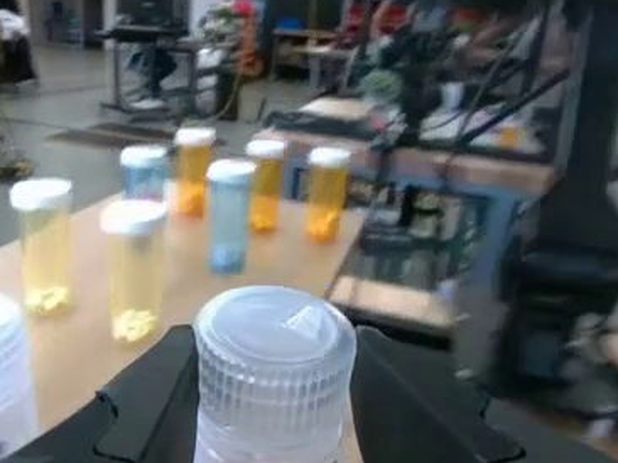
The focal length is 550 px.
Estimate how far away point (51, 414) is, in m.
0.199
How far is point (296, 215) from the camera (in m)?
0.419
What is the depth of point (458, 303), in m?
0.567
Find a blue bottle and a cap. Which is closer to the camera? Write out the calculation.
Blue bottle: at (232, 171), depth ≈ 30.7 cm
Cap: at (36, 195), depth ≈ 24.5 cm
Depths: 24.5 < 30.7
Closer to the camera: cap
